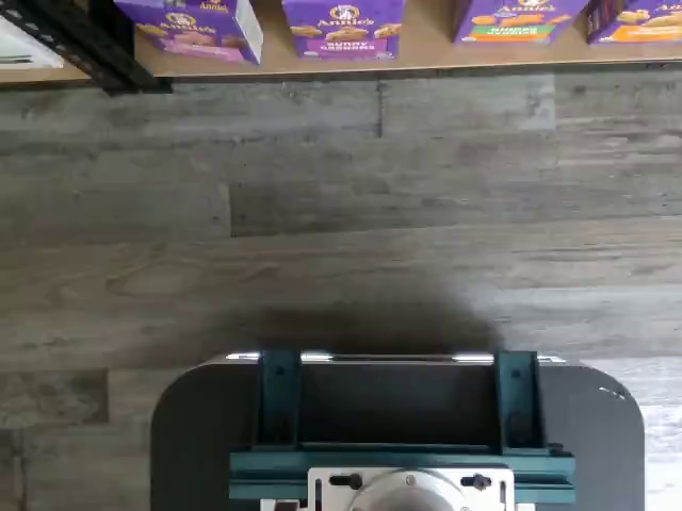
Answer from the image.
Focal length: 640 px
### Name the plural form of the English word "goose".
Geese

### How far into the scene is the spot at (155, 394), counting from the camera in cm? Format: JSON
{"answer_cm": 99.0}

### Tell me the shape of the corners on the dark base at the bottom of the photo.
Rounded

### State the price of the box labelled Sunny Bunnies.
I can't tell its price from the photo.

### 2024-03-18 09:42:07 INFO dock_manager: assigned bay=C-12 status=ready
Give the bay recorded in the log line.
C-12

### What's the distance between the bottom shelf seen at (426, 59) and the spot at (417, 209) in cm? Format: JSON
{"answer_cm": 21.7}

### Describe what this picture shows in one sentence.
A view looking down at a wood-look floor, with purple Annie's boxes on a shelf at the top and a dark base with teal and silver hardware at the bottom.

### Could you figure out which of the spot at (279, 397) and the bottom shelf seen at (426, 59) is farther away? Format: JSON
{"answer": "bottom shelf seen at (426, 59)"}

